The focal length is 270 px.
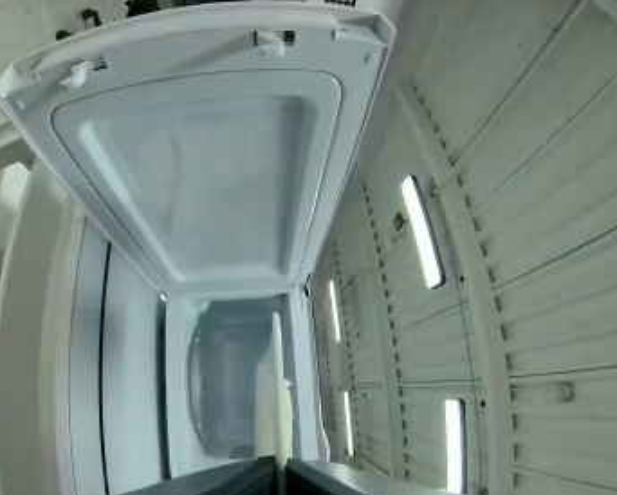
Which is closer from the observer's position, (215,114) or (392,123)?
(215,114)

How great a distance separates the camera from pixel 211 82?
15.6 centimetres

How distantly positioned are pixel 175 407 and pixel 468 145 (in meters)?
2.863

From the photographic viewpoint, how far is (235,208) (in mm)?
260

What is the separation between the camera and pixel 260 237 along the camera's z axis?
30.5 cm

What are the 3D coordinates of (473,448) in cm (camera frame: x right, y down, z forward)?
(154.9, 164.6, 181.0)

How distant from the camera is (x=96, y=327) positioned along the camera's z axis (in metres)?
0.214

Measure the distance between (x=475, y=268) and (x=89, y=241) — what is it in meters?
2.474

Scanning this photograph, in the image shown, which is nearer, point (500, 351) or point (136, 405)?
point (136, 405)

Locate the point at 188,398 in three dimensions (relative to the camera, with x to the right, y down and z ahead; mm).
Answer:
(-167, 204, 313)

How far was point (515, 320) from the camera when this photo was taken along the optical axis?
1.789 metres

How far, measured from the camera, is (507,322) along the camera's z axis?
72.81 inches

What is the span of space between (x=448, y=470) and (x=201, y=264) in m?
2.523

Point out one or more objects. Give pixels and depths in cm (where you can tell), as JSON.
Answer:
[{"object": "open door", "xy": [192, 143], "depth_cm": 19.0}, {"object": "plate", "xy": [276, 405]}]

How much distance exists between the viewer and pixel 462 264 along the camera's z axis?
2.186 m

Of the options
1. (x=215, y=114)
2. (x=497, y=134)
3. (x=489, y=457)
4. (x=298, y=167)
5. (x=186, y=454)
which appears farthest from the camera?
(x=497, y=134)

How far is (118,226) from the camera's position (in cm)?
23.6

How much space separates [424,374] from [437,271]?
132.1cm
